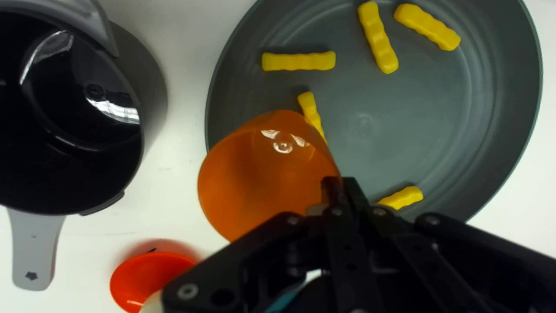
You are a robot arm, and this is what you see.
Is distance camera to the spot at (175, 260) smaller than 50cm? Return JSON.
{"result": true}
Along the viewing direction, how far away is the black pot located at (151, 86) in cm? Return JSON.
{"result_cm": 20.5}
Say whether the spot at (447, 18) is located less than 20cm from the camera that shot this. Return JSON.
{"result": false}
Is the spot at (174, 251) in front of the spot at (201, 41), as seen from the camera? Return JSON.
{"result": false}
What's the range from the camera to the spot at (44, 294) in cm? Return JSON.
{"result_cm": 32.0}
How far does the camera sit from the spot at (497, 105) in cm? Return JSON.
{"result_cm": 26.1}
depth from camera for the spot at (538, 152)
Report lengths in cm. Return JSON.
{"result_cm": 29.8}
